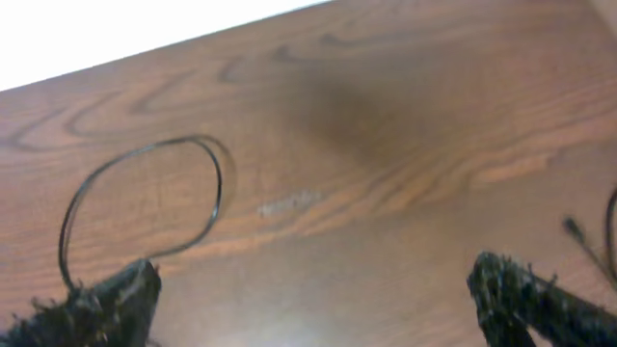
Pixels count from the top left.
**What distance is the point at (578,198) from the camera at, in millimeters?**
369 mm

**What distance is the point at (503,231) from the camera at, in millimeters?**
364 mm

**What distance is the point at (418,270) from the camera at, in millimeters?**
359 mm

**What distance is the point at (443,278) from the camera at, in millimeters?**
354 mm

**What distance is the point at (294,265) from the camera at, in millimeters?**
373 mm

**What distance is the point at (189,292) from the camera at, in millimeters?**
372 mm

